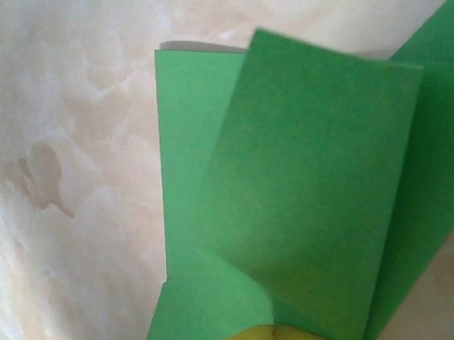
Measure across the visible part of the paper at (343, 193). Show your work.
Physical span: about 5.1 cm
Opposite edges: (307, 45), (377, 333)
Span in the image = sqrt((377 - 307)^2 + (333 - 45)^2) = 296 px
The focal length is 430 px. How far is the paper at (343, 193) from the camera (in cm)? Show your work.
Depth = focal length * physical span / span in the image = 430 * 5.1 / 296 = 7.4 cm
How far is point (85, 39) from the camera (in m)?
0.119
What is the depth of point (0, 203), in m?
0.201
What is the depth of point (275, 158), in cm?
7.6
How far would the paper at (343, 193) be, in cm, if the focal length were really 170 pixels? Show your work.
Depth = focal length * physical span / span in the image = 170 * 5.1 / 296 = 2.9 cm
